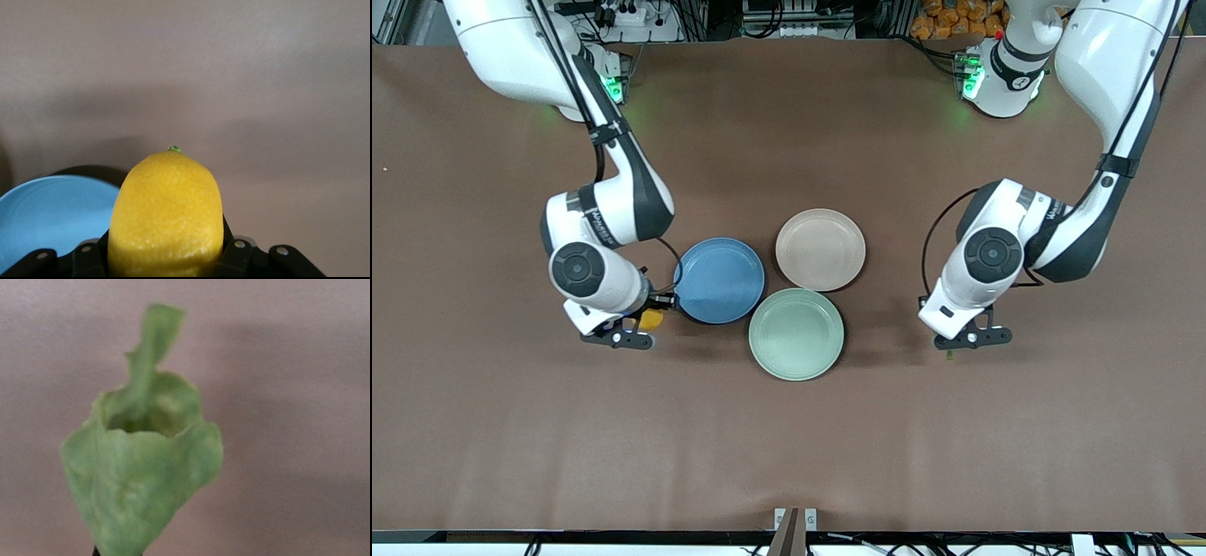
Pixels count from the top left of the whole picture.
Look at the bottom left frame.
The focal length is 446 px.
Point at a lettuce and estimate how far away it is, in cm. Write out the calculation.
Position in the image: (142, 465)
Opposite edges: (92, 410), (209, 482)
Span in the image = sqrt((209 - 92)^2 + (482 - 410)^2) = 137 px
Real span: about 4.1 cm
Distance = focal length * real span / span in the image = 446 * 4.1 / 137 = 13.3 cm
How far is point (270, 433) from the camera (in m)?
0.25
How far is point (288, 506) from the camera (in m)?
0.26
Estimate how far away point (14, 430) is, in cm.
27.0
